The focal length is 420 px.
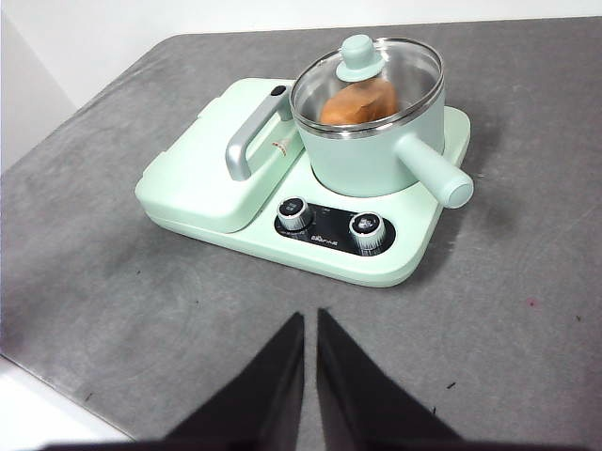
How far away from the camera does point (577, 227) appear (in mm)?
423

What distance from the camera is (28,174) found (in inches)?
31.53

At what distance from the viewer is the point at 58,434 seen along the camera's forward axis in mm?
426

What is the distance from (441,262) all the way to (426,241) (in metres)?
0.043

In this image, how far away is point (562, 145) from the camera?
0.498 metres

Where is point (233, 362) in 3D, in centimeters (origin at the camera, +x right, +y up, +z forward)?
(-7.5, -13.9, 42.8)

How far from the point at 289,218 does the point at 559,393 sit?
0.277 m

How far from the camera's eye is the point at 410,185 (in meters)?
0.442

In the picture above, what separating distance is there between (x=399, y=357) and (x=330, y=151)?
0.204 m

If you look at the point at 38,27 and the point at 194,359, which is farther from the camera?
the point at 38,27

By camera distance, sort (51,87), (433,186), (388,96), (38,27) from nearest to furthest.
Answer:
(433,186)
(388,96)
(38,27)
(51,87)

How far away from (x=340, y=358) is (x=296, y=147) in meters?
0.444

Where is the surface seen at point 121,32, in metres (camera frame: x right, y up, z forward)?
(-0.513, 0.529, 1.173)

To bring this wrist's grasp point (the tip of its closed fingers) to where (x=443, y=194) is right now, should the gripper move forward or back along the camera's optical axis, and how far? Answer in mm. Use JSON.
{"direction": "forward", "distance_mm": 222}

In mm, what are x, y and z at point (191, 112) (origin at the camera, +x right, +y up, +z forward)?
(-218, 209, 793)

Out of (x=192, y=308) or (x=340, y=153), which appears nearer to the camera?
(x=340, y=153)

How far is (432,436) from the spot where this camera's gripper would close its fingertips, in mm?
59

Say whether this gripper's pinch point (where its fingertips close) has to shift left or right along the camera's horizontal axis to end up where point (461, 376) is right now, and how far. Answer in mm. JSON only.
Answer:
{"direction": "right", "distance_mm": 128}

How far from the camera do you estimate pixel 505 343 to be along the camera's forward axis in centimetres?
36.9

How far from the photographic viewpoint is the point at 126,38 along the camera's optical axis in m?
1.179

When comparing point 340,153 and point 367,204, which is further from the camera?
point 367,204

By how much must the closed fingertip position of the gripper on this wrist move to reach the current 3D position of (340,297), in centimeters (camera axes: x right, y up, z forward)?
(3.2, -4.7, 32.1)

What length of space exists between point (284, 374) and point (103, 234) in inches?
24.04

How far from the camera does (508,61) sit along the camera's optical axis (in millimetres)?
631

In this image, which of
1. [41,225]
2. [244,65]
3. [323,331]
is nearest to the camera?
[323,331]

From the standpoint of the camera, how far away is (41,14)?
1271 mm

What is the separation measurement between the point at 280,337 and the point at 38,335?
1.781 feet
